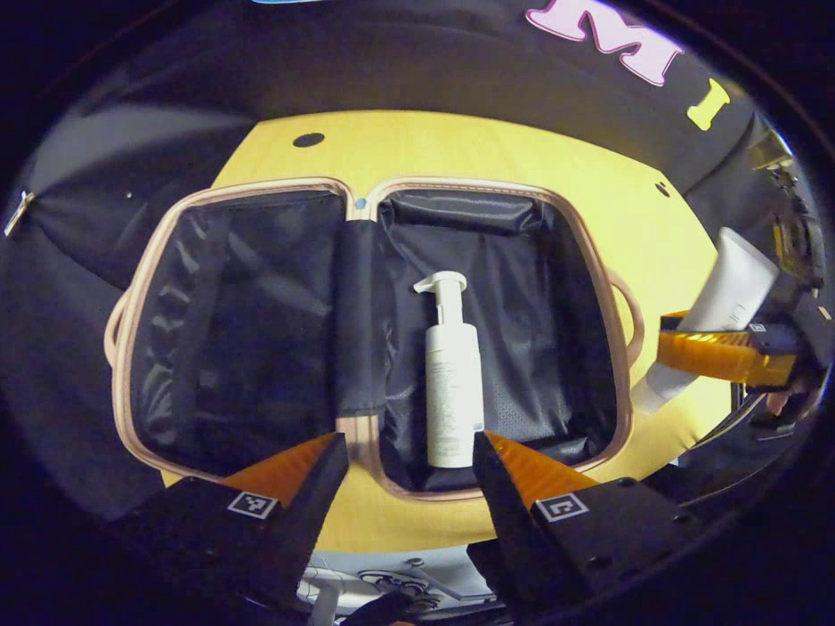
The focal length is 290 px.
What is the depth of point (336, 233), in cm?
24.7
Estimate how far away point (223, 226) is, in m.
0.243
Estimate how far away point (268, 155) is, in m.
0.379
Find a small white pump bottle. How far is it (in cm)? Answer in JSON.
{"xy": [455, 400], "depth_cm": 21.7}
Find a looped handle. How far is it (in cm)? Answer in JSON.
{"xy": [617, 281], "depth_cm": 29.2}
